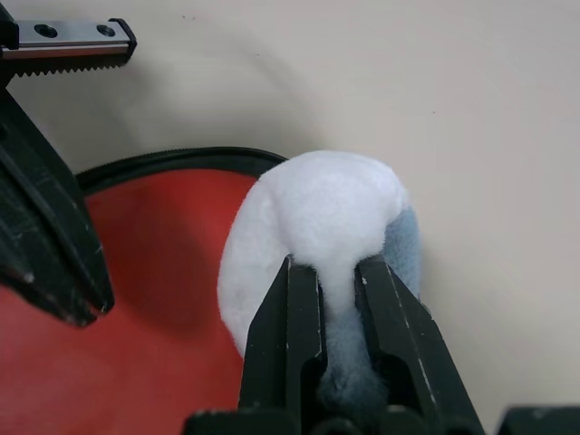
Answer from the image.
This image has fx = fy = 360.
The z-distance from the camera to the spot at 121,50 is 13.1 cm.
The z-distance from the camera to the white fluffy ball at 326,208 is 8.6 cm.
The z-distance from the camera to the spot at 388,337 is 6.6 cm.
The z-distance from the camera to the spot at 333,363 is 7.0 cm.
